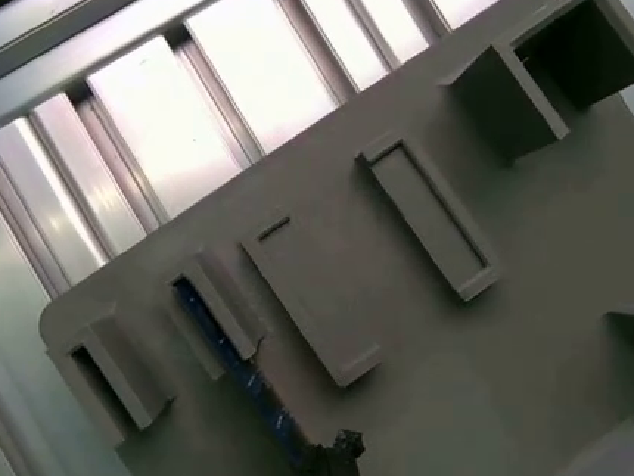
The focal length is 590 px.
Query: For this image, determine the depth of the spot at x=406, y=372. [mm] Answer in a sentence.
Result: In this image, the depth of the spot at x=406, y=372 is roughly 197 mm.
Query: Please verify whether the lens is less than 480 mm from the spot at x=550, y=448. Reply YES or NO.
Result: YES
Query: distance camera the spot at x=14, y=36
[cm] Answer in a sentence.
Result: From the viewpoint of this photo, the spot at x=14, y=36 is 19.6 cm away.
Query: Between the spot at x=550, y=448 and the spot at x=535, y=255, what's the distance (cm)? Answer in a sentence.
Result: The 3D distance between the spot at x=550, y=448 and the spot at x=535, y=255 comes to 6.5 cm.
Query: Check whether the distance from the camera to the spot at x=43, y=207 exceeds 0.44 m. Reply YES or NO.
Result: NO
